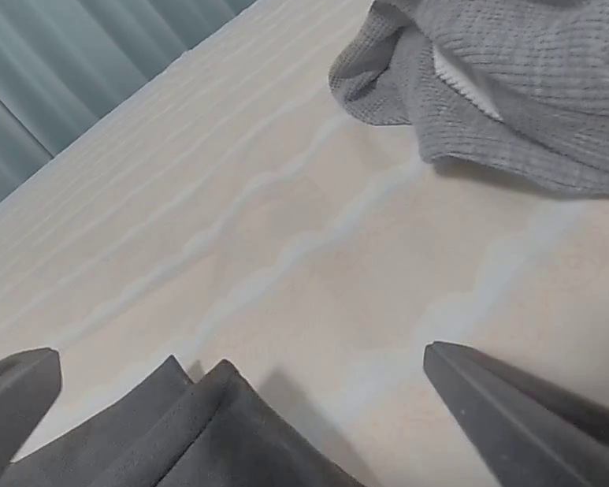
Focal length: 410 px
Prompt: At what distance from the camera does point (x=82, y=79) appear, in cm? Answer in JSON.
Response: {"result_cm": 107.9}

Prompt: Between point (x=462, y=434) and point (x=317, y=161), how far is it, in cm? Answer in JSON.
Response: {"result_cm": 17.1}

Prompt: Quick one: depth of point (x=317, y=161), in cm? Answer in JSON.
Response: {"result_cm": 24.5}

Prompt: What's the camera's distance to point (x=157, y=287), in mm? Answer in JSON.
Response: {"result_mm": 247}

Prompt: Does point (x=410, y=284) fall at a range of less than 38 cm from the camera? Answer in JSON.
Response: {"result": true}

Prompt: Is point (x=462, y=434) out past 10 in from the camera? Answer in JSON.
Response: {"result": false}

